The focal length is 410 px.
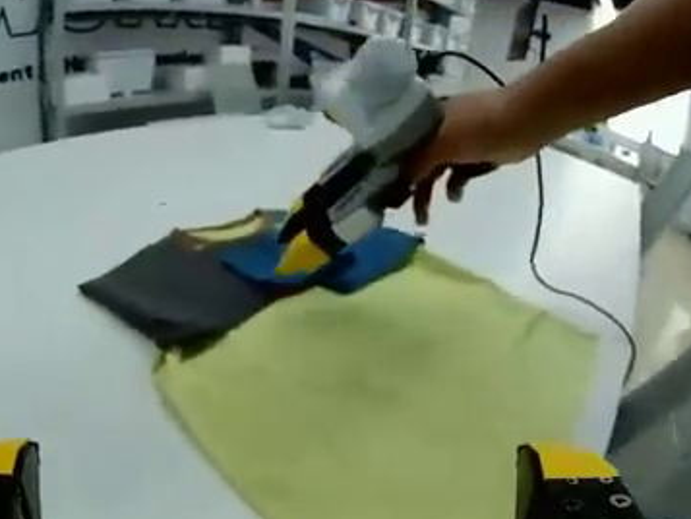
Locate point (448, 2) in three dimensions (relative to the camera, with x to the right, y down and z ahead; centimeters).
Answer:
(125.9, -285.4, 389.5)

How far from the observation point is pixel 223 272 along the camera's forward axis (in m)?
0.390

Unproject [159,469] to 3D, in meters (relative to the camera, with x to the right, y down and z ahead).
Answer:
(-0.103, 0.122, 0.197)

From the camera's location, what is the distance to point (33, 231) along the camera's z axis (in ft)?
1.353

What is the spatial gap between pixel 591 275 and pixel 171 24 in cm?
294.0

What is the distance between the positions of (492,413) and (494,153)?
19.2 cm

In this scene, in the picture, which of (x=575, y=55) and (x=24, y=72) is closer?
(x=575, y=55)

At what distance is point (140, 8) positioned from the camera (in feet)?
5.493

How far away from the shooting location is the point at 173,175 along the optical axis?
65.4cm

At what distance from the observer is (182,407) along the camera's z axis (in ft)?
0.793

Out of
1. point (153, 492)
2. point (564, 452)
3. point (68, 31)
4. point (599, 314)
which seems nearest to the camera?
point (564, 452)

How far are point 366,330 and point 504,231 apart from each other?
38.4 centimetres

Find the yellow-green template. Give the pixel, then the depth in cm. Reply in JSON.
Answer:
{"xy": [390, 403], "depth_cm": 27.9}

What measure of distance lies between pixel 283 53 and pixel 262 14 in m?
0.323

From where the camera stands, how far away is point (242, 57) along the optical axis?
7.795 feet

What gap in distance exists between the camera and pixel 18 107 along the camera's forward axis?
69.70 inches

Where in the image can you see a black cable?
(554,289)

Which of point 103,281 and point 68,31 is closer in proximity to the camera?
point 103,281

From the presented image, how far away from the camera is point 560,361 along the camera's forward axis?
1.142 feet
